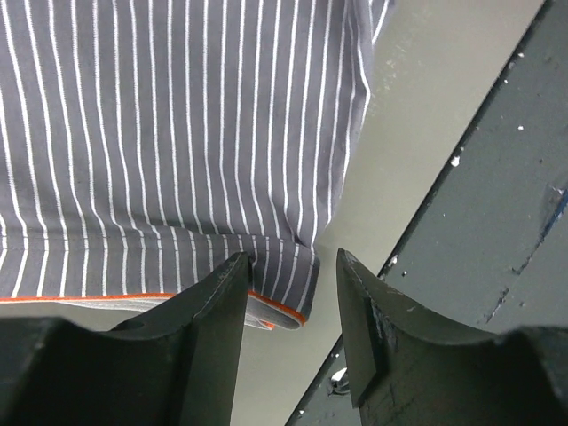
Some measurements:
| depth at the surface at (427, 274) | 7 in |
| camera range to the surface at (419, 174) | 6 in |
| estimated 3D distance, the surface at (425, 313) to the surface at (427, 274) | 4 in |
